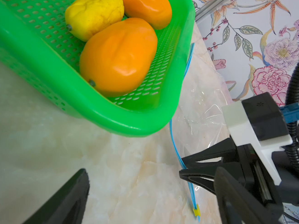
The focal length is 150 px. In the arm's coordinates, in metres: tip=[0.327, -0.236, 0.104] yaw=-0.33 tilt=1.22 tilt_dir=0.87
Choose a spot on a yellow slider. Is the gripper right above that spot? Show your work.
Yellow slider: pixel (196, 212)
Spot straight below the gripper: (84, 186)
Error right in the image ≈ 0.189 m
Error up in the image ≈ -0.024 m
Image right, in the arm's axes = (cos(yaw), sin(yaw)) = (cos(-0.33), sin(-0.33)) = (0.946, -0.324)
Image up, in the arm's axes = (-sin(yaw), cos(yaw)) = (0.324, 0.946)
Move = error right × image right + error up × image up = 0.189 × (0.946, -0.324) + (-0.024) × (0.324, 0.946) = (0.171, -0.084) m
New position = tip + move = (0.327, -0.236) + (0.171, -0.084) = (0.498, -0.320) m
Distance to move = √(0.171² + (-0.084)²) = 0.191 m
Lined up (within 0.02 m)? 0.191 ≥ 0.02, so no
